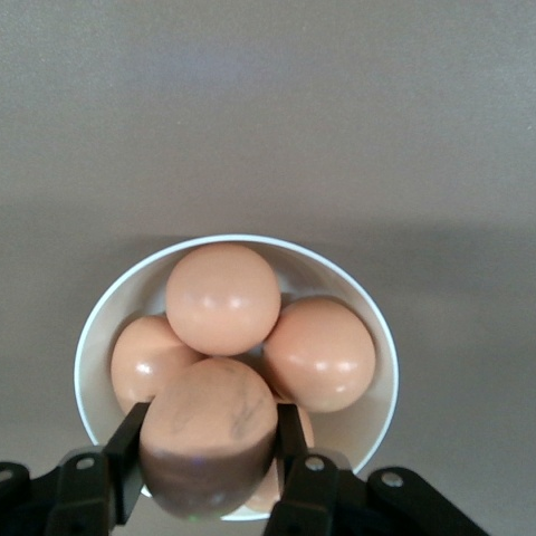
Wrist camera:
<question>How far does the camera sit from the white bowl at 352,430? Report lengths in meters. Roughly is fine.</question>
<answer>0.17 m</answer>
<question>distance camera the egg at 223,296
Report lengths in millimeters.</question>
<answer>139 mm</answer>
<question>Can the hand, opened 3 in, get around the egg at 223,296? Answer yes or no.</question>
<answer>yes</answer>
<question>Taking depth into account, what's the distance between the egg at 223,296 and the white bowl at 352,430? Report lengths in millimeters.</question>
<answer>81 mm</answer>
